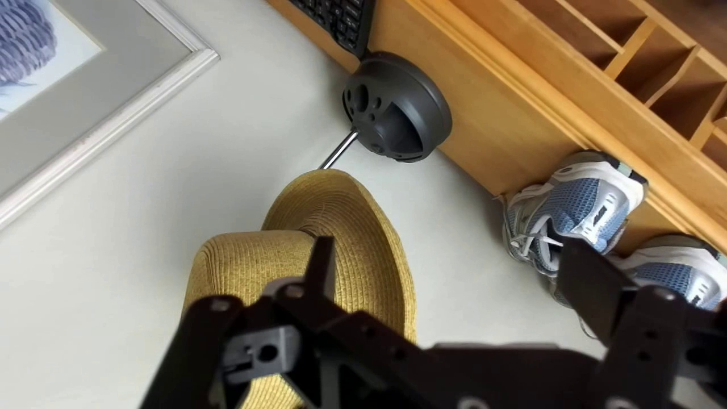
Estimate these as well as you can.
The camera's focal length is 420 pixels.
| depth reading for the spot at pixel column 69, row 184 | 0.616 metres |
| depth reading for the spot at pixel column 477, row 231 | 0.712 metres |
| depth reading for the spot at pixel column 442, row 296 | 0.678 metres |
